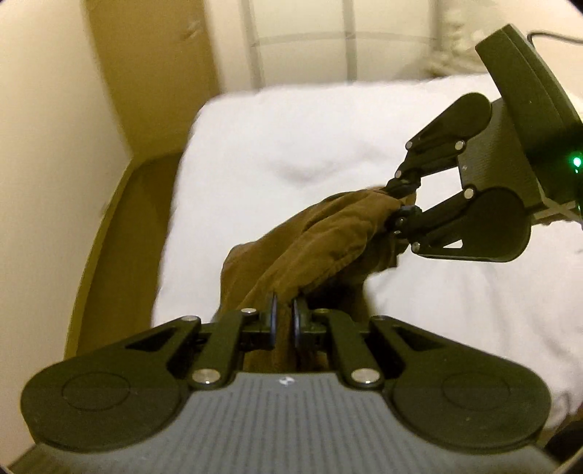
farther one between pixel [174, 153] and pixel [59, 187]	pixel [174, 153]
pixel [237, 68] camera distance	175.2 cm
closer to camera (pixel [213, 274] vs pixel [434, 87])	pixel [213, 274]
